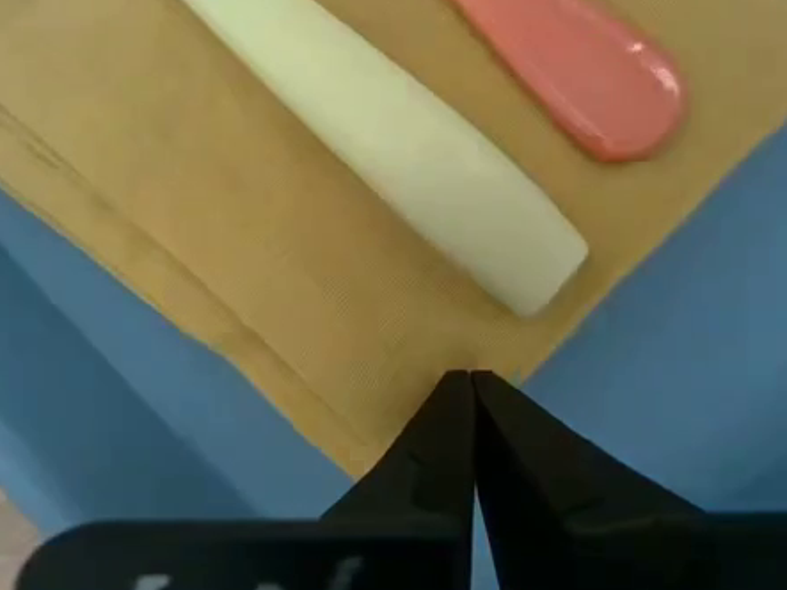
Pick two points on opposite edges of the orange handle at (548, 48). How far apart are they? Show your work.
Actual size ≈ 1.9 cm
Edges: (518, 79), (596, 1)
Size in pixels = √((596 − 518)² + (79 − 1)²) = 110 px
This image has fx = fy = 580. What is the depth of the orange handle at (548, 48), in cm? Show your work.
Depth = focal length × actual size / size in pixels = 580 × 1.9 / 110 = 10.0 cm
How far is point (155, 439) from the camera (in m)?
0.12
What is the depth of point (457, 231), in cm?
10.0
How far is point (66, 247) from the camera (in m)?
0.12
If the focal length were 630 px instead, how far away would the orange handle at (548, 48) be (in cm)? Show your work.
Depth = focal length × actual size / size in pixels = 630 × 1.9 / 110 = 10.9 cm
